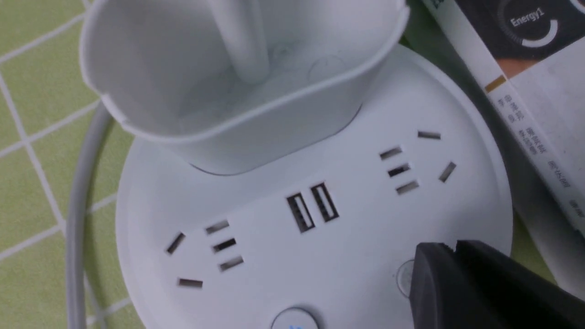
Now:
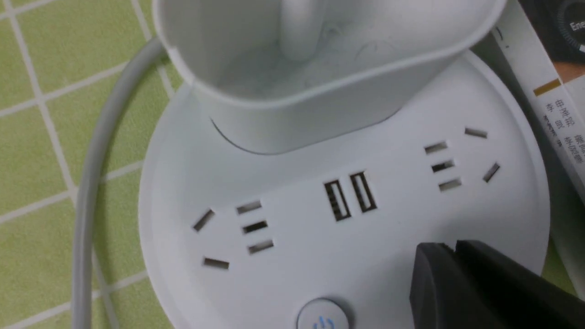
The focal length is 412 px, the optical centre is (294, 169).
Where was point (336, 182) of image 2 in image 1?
[299, 195]
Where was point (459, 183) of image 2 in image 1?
[416, 185]
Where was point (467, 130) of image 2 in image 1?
[420, 133]
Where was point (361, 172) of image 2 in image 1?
[321, 184]
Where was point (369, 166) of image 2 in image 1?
[328, 176]
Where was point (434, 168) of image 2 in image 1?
[390, 173]
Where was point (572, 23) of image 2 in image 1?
[512, 20]
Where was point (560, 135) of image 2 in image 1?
[514, 129]
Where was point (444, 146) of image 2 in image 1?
[399, 151]
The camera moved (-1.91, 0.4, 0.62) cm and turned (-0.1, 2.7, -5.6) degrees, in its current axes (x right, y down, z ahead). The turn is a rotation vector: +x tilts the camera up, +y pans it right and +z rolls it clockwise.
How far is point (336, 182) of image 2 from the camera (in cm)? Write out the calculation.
Same point in image 1: (299, 195)
Lens distortion: small
Without the rotation = (299, 195) rotated by (0.1, -2.7, 5.6) degrees = (277, 194)
Parallax in x = 277 - 336 = -59 px
Pixels from centre = 277 - 294 = -17 px
Depth = (focal length * move right - pixels from centre * move ahead) / parallax = (412 * (-1.91) - (-17) * 0.62) / (-59) = (-786.92 - (-10.54)) / (-59) = -776.38 / (-59) = 13.2 cm
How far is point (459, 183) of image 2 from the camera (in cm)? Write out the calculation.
Same point in image 1: (416, 185)
Lens distortion: small
Without the rotation = (416, 185) rotated by (0.1, -2.7, 5.6) degrees = (393, 195)
Parallax in x = 393 - 459 = -66 px
Pixels from centre = 393 - 294 = 99 px
Depth = (focal length * move right - pixels from centre * move ahead) / parallax = (412 * (-1.91) - 99 * 0.62) / (-66) = (-786.92 - 61.38) / (-66) = -848.3 / (-66) = 12.9 cm
